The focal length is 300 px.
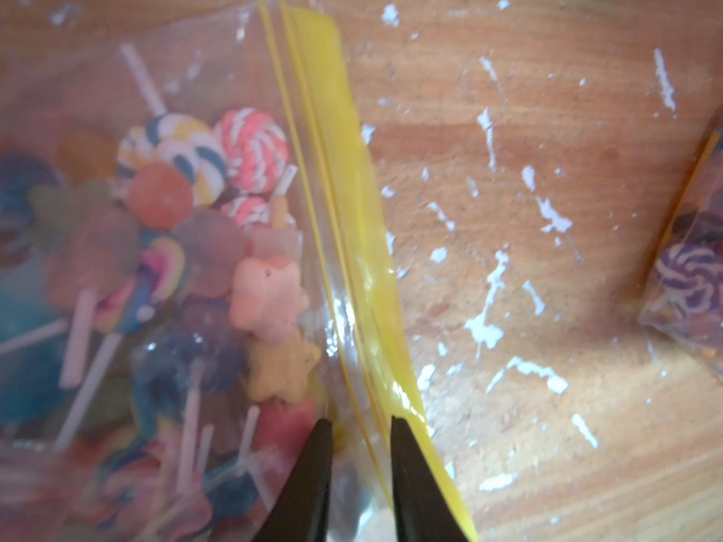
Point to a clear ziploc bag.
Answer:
(321, 263)

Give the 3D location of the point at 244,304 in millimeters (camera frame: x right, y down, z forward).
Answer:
(-37, 10, 96)

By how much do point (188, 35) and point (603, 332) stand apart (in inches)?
7.71

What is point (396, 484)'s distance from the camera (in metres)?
0.082

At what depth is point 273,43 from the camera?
0.326ft

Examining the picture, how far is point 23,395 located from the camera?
0.271 feet

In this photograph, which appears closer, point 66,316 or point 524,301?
point 66,316

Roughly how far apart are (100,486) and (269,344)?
0.059m

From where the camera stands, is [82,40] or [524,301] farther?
[524,301]

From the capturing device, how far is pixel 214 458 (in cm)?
9.4

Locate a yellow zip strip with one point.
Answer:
(340,164)

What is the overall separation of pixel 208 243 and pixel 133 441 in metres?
0.059

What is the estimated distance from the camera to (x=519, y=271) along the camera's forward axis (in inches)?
5.00

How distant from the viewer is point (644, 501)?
0.148m

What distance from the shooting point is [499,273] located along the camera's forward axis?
4.90 inches

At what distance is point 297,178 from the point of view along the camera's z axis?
0.102m

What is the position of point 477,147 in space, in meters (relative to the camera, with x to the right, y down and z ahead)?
(0.046, -0.046, 0.120)

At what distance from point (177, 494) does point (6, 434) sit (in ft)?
0.155

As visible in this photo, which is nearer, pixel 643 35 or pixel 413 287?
pixel 413 287
